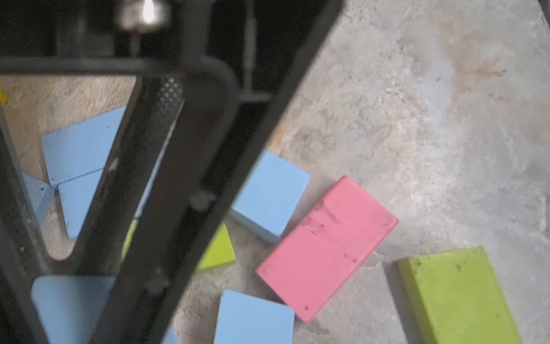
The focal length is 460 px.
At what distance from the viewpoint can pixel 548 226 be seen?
10.08 inches

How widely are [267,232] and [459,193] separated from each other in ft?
0.299

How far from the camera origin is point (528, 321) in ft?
0.810

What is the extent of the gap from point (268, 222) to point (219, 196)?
156 millimetres

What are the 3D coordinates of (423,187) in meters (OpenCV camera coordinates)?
(0.062, 0.005, 0.255)

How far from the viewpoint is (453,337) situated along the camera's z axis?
227 millimetres

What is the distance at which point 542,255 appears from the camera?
0.831 ft

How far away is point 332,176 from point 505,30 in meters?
0.110

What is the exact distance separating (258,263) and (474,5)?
165 millimetres

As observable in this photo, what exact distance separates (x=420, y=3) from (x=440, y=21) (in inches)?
0.51

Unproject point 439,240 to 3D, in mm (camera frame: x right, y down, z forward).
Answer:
(65, 26, 250)

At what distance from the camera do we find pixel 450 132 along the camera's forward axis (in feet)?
0.860

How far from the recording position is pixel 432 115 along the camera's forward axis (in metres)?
0.263

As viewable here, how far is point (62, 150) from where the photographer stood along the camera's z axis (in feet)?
0.747

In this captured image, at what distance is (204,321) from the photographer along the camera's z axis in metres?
0.232

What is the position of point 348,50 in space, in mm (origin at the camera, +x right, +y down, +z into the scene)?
(35, -60, 267)

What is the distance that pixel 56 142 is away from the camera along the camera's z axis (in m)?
0.228
